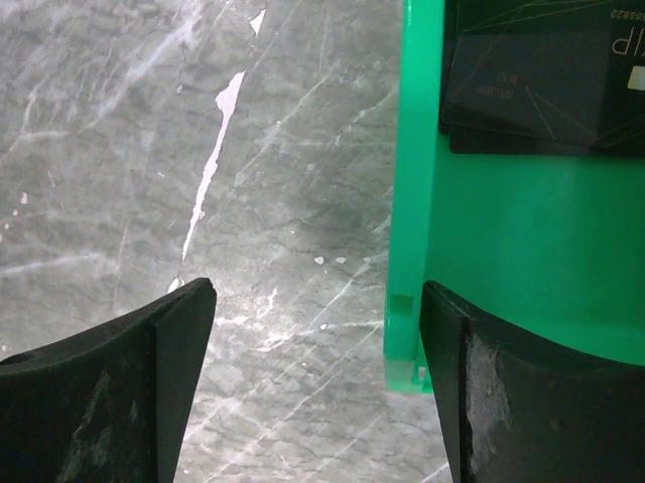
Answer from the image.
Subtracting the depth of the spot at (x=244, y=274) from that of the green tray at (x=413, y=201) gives -95 mm.
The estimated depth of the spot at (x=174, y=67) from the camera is 196 mm.
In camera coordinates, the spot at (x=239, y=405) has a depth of 223 mm.
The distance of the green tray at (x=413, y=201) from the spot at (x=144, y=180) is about 156 mm.
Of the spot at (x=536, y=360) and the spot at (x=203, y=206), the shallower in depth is the spot at (x=536, y=360).
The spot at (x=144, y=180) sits 209 mm from the camera.
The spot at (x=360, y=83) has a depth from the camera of 182 mm.
